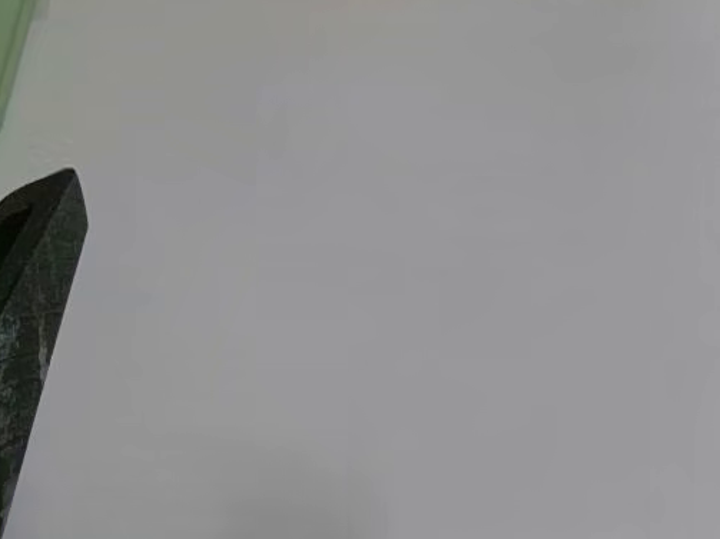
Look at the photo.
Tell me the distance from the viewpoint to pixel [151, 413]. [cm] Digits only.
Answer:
30.8
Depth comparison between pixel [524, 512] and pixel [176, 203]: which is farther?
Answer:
pixel [176, 203]
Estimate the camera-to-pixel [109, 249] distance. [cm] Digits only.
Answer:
34.7
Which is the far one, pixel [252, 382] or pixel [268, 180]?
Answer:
pixel [268, 180]
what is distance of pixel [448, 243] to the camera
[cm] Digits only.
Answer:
37.6
